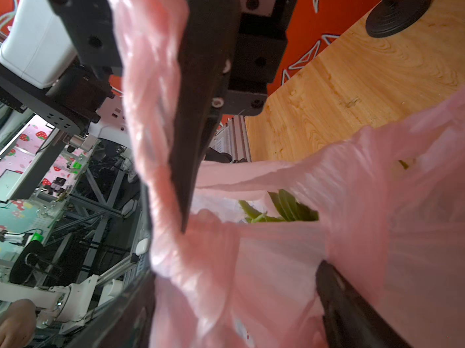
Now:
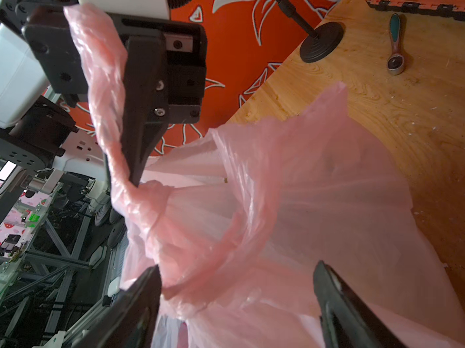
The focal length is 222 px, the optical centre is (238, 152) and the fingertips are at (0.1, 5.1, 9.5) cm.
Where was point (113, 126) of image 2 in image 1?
[159, 137]
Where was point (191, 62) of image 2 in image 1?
[264, 32]
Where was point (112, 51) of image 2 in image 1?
[166, 6]
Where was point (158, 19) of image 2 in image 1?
out of view
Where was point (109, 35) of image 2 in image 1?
out of view
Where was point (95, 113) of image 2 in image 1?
[133, 117]
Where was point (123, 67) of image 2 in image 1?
[180, 37]
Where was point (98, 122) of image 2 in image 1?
[137, 134]
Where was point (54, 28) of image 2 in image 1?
out of view
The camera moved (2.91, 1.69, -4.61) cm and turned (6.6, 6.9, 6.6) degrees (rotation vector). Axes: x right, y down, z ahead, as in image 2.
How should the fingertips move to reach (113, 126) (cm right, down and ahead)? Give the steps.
Match in image 1: (159, 137)
Lens distortion: small
Corrected for the turn = (159, 137) rotated by (-6.6, -6.9, -6.6) degrees = (127, 174)
Shift in y = 174 - 126 = 48 px
Pixels from centre = 174 - 152 = 22 px
Depth = (focal length · move down - pixels from centre · move ahead) / shift = (222 · 1.69 - 22 · (-4.61)) / 48 = (375.18 - (-101.42)) / 48 = 476.6 / 48 = 9.9 cm
Right of the camera = (x - centre x) · depth / focal length = (113 - 238) · 9.9 / 222 = -5.6 cm
Down from the camera = (y - centre y) · depth / focal length = (126 - 152) · 9.9 / 222 = -1.2 cm
Offset = (right, down, depth) - fingertips = (-5.6, -1.2, 9.9) - (0.1, 5.1, 9.5) = (-5.7, -6.3, 0.4) cm
Between the fingers? no
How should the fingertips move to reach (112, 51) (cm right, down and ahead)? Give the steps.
Match in image 1: (166, 6)
Lens distortion: small, but non-square pixels can throw off triangulation
Estimated depth ≈ 10.2 cm
Right of the camera ≈ -5.8 cm
Down from the camera ≈ -4.3 cm
Offset = (right, down, depth) - fingertips = (-5.8, -4.3, 10.2) - (0.1, 5.1, 9.5) = (-5.9, -9.4, 0.7) cm
Between the fingers? no
